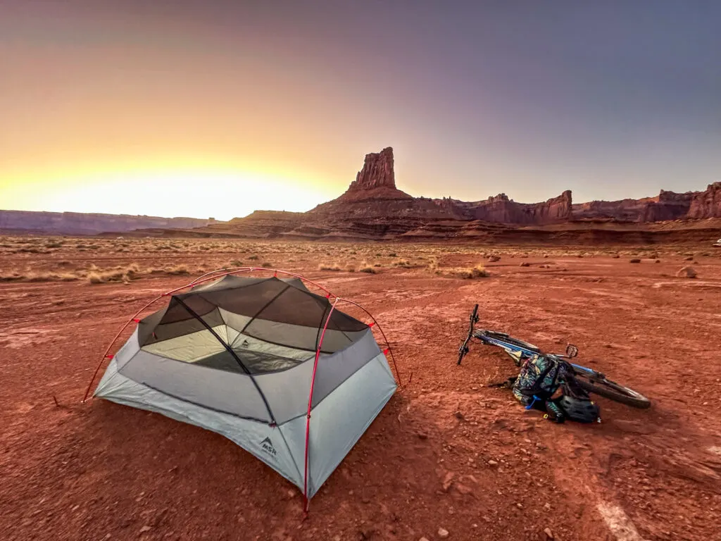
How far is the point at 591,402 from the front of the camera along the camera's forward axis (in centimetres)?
455

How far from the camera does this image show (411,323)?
956 centimetres

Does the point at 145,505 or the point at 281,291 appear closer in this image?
the point at 145,505

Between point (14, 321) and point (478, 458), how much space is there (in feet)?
43.9

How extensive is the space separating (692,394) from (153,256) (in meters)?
36.3

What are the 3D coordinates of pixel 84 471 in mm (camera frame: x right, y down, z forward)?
(-3370, 2451, 3652)

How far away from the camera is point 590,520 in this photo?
302 centimetres

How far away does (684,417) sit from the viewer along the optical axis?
4590 millimetres

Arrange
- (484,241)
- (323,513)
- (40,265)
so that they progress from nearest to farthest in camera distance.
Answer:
1. (323,513)
2. (40,265)
3. (484,241)

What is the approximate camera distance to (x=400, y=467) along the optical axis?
378 cm

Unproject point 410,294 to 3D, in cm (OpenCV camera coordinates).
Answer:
(231, 112, 1375)

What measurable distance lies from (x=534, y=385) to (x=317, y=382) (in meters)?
3.55

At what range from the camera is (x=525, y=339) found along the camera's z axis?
26.6 feet

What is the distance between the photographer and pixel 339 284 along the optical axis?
1631 centimetres

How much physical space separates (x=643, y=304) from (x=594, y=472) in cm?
1071

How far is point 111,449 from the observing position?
4.02m

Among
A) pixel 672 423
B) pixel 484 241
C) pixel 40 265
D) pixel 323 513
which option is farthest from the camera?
pixel 484 241

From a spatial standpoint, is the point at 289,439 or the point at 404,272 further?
the point at 404,272

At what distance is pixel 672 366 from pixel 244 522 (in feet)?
27.5

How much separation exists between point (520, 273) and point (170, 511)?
2144 cm

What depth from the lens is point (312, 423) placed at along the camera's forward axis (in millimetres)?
3775

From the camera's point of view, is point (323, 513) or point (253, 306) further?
point (253, 306)

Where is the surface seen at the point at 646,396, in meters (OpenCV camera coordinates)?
(5.00, 2.19, 5.23)
